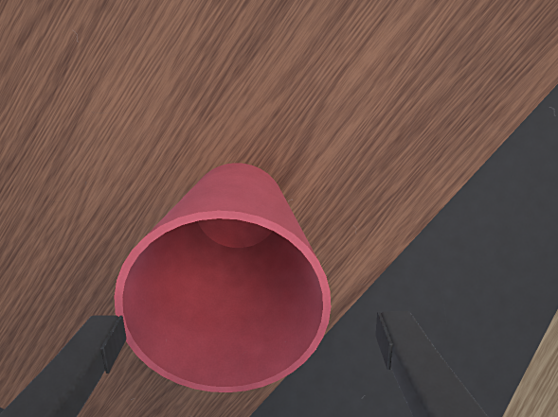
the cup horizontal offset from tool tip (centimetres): 2.0 to the left
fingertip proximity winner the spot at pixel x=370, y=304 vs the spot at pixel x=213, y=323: spot at pixel x=213, y=323
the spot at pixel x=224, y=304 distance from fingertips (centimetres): 8.7
